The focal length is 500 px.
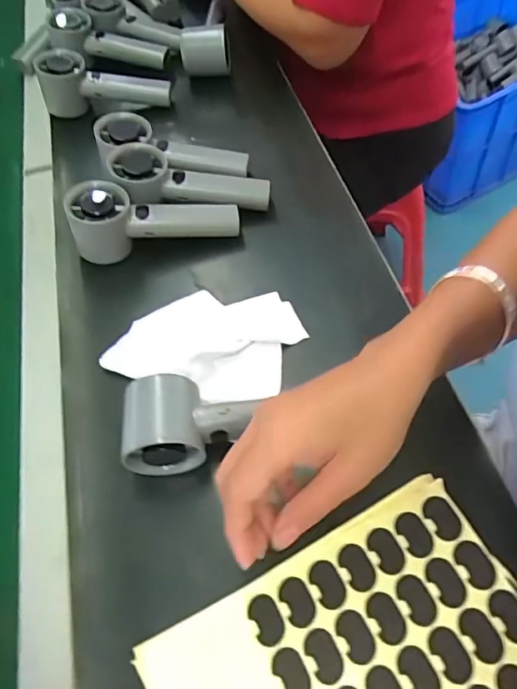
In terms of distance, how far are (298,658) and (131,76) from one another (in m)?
0.620

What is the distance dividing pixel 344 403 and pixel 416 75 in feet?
2.201

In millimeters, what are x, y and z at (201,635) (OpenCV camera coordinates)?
(-35, 178, 307)

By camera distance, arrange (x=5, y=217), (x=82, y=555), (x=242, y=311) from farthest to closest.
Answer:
(x=5, y=217) → (x=242, y=311) → (x=82, y=555)

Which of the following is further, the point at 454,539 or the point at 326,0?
the point at 326,0

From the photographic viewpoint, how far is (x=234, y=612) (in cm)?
31.3

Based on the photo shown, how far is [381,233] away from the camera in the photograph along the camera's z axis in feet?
4.652

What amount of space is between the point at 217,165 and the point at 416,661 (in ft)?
1.495

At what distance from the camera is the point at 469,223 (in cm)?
159.0

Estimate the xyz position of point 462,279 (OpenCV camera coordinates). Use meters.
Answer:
(0.133, -0.043, 0.327)

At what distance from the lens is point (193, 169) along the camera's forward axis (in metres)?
0.518

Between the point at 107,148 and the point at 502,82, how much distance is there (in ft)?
5.337

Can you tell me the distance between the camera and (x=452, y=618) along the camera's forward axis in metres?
0.304

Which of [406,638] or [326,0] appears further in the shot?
[326,0]

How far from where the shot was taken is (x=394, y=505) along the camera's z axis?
0.342 meters

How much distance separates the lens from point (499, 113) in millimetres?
1276

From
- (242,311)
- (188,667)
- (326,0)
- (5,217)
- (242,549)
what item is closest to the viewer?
(242,549)

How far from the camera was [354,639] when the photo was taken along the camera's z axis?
30.3cm

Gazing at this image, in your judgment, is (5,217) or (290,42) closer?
(290,42)

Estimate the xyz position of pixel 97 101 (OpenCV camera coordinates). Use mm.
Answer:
(-198, -299, 614)

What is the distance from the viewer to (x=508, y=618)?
30.2 centimetres

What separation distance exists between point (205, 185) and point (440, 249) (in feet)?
4.120

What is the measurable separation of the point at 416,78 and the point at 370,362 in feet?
2.110
